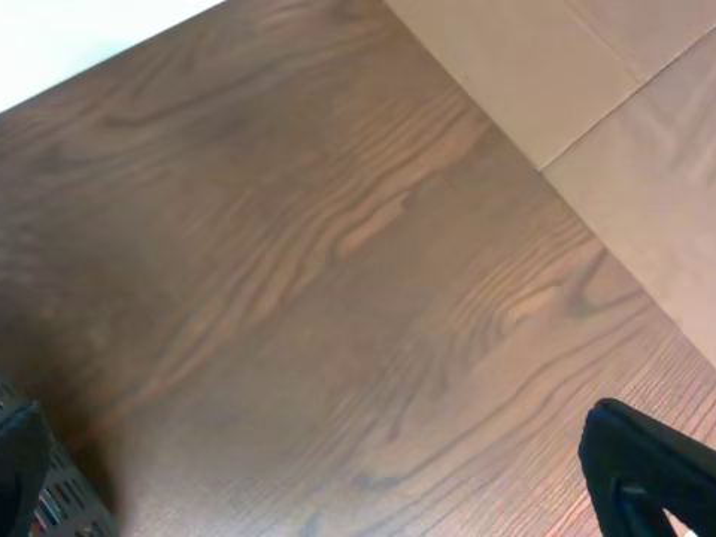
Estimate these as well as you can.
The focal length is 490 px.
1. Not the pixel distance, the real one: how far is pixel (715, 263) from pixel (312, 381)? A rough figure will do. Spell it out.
forty-three centimetres
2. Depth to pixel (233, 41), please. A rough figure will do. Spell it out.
fifty-eight centimetres
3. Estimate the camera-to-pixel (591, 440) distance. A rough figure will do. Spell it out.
ten centimetres
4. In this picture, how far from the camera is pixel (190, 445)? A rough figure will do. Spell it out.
forty-five centimetres
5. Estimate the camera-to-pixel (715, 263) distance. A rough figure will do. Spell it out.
fifty-one centimetres
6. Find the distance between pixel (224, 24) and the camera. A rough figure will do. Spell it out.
fifty-eight centimetres
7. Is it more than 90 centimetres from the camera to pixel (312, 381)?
no
